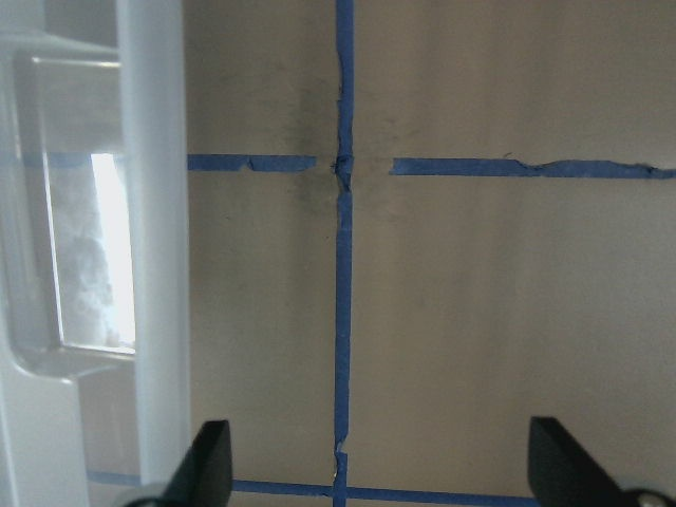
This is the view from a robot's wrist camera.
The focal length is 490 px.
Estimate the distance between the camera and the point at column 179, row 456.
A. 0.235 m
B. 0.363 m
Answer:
B
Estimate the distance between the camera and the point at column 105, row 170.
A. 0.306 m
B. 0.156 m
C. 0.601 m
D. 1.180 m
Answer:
A
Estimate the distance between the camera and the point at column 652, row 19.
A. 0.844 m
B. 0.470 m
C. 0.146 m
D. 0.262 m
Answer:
D
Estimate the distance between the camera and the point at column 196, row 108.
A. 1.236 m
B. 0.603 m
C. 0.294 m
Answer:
C
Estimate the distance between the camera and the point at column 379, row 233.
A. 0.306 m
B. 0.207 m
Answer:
A
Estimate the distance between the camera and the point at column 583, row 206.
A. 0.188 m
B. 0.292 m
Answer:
B
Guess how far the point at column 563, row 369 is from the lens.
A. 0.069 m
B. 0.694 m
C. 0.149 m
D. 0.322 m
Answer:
D
